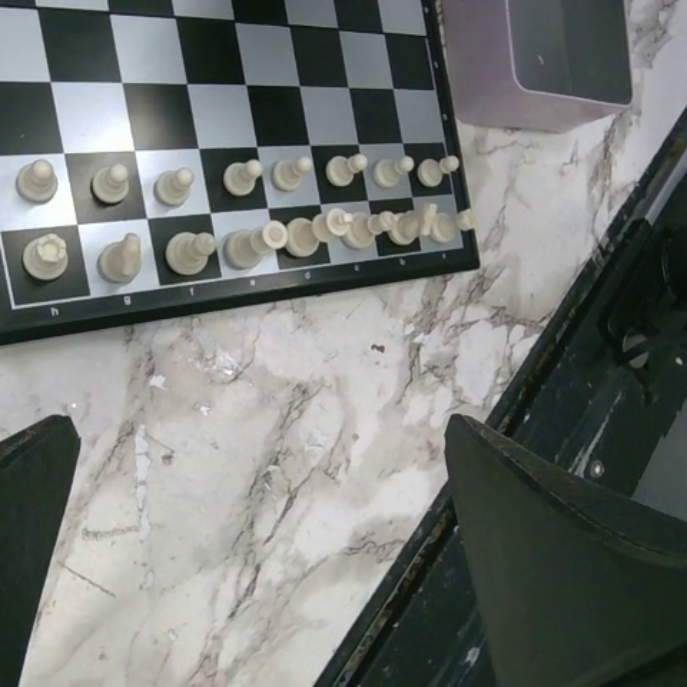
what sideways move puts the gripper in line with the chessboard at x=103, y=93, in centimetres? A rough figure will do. left: 8 centimetres
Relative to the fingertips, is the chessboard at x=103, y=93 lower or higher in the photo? higher
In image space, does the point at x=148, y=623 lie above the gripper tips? no
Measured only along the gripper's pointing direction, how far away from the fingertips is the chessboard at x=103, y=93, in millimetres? 188 millimetres
